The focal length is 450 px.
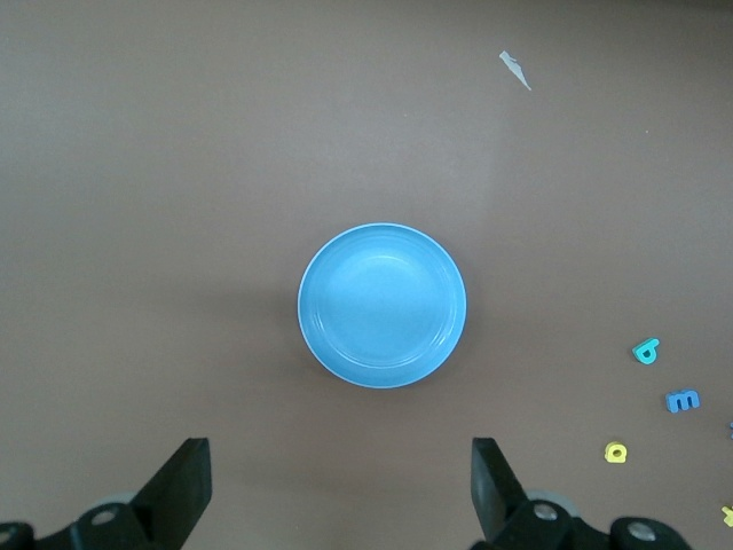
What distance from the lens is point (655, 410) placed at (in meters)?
0.57

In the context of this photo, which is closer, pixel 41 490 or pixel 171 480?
pixel 171 480

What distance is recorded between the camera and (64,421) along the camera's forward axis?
56.5cm

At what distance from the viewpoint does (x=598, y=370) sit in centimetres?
55.8

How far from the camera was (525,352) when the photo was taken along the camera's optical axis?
0.56 metres

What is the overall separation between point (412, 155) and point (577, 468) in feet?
1.49

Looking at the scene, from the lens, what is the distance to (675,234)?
53.4cm

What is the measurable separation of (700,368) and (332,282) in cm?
47.8

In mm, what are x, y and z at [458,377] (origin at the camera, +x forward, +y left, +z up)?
(559, -112, -123)

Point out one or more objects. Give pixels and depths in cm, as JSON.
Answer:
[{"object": "blue plate", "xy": [381, 304], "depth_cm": 53.8}]

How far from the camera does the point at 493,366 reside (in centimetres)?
55.7

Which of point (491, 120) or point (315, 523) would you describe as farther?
point (315, 523)

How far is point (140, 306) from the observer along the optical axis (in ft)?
1.79

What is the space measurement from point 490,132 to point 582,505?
1.634 feet

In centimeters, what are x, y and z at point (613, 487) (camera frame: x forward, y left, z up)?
(58.1, -32.2, -27.4)

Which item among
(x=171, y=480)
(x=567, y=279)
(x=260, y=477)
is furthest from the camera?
(x=260, y=477)

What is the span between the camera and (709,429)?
57.0 cm

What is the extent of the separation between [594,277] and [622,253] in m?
0.04
